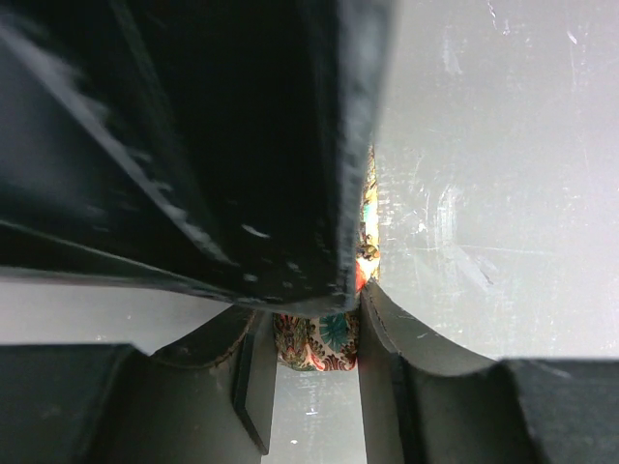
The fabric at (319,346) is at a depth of 5.0 inches.
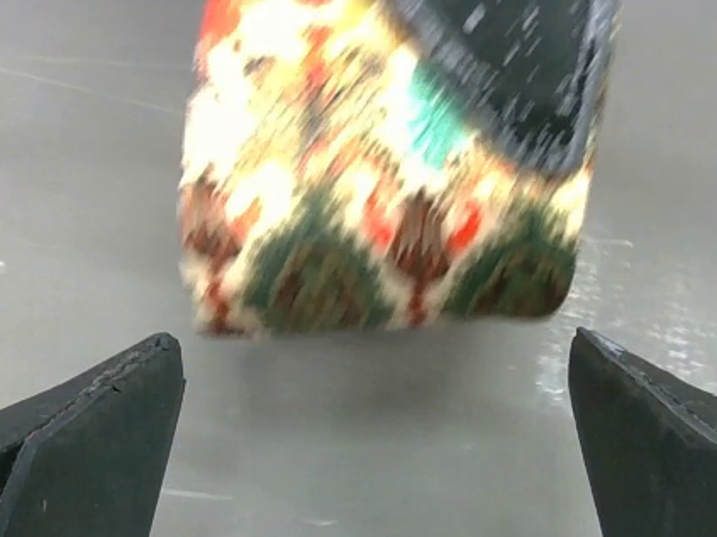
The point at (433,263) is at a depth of 4.5 inches.
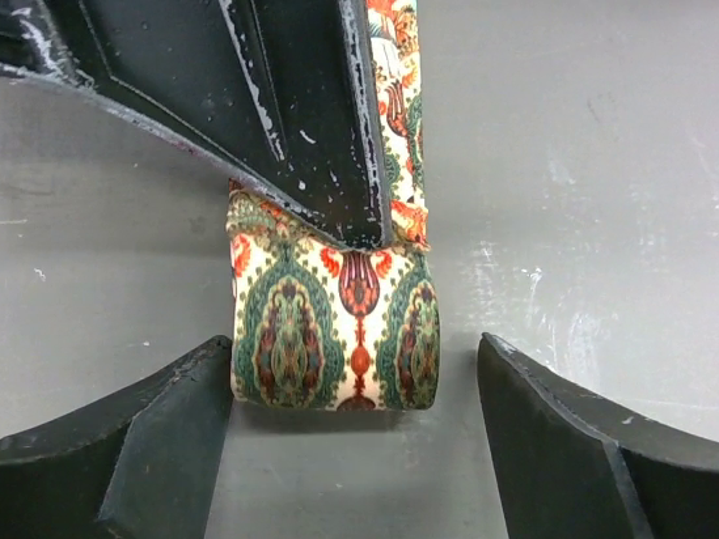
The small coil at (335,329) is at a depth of 4.8 inches.
